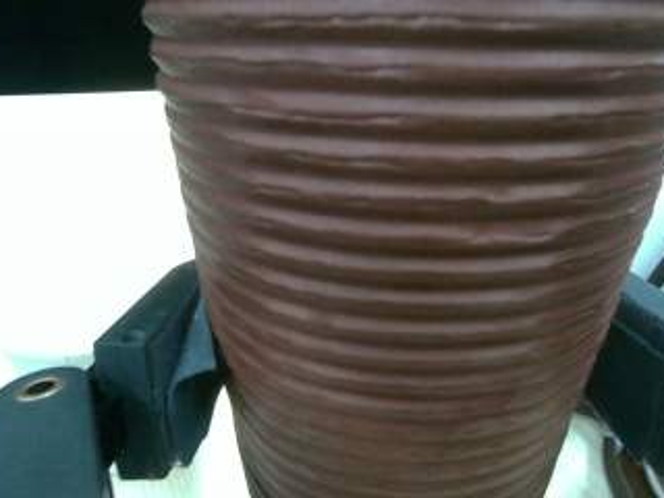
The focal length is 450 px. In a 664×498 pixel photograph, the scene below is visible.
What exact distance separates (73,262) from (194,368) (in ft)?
0.816

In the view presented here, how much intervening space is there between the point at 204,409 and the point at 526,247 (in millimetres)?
55

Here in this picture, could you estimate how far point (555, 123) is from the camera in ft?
0.133

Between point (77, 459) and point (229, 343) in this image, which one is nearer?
point (77, 459)

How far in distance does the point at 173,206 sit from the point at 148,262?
0.064 m

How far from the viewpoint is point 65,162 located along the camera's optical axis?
361 millimetres

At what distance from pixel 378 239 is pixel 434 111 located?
13 mm

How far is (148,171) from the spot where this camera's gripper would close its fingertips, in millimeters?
307

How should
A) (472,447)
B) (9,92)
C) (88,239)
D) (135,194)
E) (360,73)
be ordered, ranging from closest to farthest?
1. (360,73)
2. (472,447)
3. (88,239)
4. (135,194)
5. (9,92)

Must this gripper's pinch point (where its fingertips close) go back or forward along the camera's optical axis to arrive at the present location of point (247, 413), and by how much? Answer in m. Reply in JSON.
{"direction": "back", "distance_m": 0.041}

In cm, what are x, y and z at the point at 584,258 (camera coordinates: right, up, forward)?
(2.9, -0.1, 5.0)

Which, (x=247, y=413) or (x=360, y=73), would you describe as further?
(x=247, y=413)

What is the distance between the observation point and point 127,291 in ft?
0.857

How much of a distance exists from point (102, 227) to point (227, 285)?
0.918 feet

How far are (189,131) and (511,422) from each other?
0.180ft

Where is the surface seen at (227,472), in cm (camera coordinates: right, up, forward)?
(-4.3, -9.3, 18.9)

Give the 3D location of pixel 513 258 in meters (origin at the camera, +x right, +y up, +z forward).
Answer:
(0.019, -0.001, 0.046)

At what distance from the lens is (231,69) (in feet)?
0.141

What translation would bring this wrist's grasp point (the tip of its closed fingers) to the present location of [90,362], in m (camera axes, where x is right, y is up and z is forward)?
(-0.130, -0.048, 0.110)

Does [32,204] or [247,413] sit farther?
[32,204]

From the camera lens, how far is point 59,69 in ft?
1.587

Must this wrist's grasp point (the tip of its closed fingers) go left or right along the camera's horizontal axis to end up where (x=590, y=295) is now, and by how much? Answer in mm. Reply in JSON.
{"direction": "right", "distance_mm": 18}

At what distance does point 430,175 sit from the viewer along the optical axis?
42mm

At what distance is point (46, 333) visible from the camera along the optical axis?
232 millimetres

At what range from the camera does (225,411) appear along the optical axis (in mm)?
211

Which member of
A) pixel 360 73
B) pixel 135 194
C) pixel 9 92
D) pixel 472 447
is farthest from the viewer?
pixel 9 92

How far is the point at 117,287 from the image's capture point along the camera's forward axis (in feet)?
0.860
